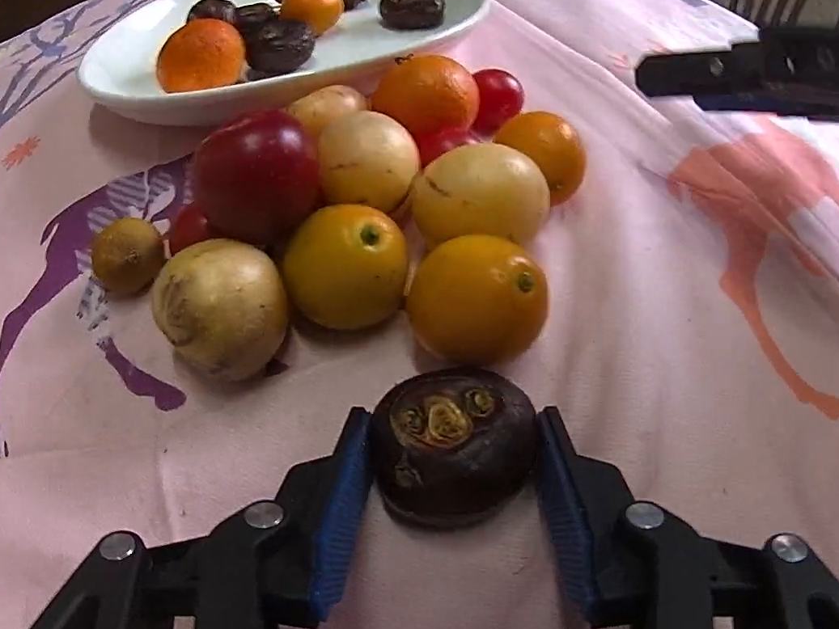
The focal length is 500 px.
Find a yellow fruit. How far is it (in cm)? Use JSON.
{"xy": [345, 265], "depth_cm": 12.6}
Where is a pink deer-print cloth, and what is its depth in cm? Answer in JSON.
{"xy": [731, 348], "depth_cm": 14.2}
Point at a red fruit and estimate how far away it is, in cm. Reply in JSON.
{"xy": [255, 174], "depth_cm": 12.6}
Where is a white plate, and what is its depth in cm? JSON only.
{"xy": [116, 71], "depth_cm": 23.2}
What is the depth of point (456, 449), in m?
0.11
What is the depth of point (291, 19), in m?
0.24
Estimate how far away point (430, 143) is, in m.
0.18
